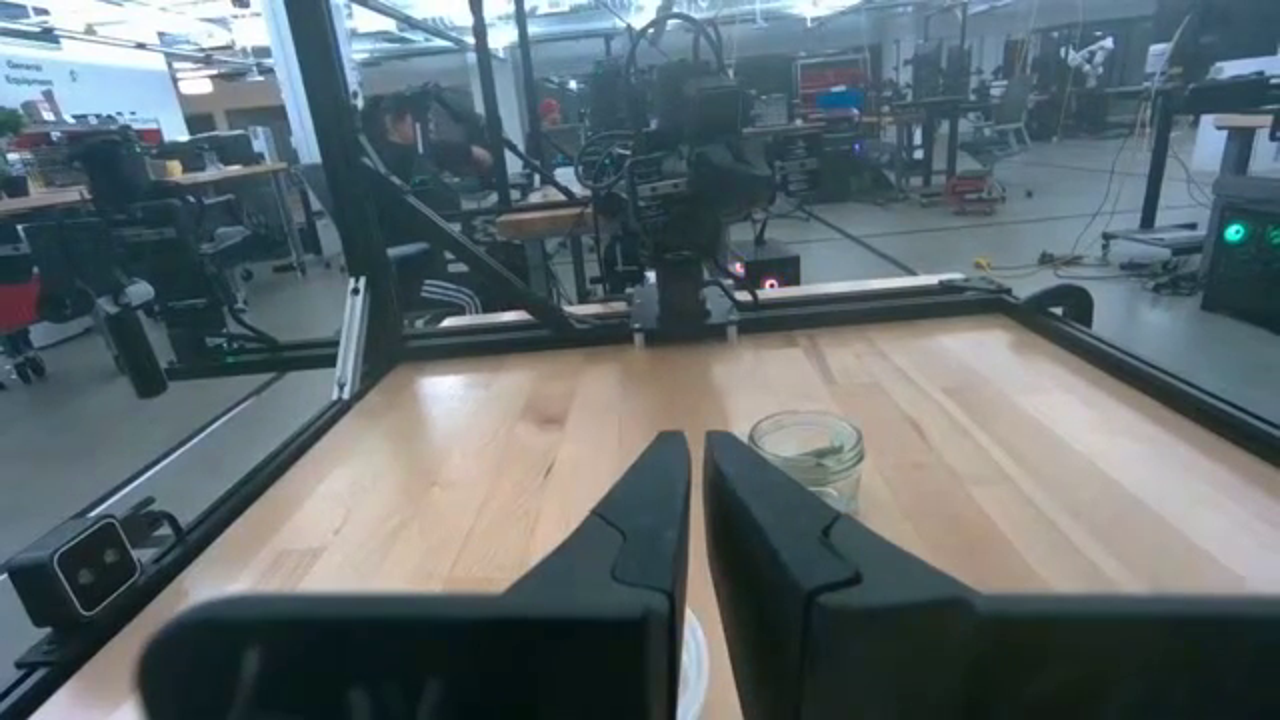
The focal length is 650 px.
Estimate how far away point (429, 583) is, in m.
0.385
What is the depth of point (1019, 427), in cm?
49.6
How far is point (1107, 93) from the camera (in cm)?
435.1
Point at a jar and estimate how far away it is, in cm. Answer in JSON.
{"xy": [807, 441], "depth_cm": 42.7}
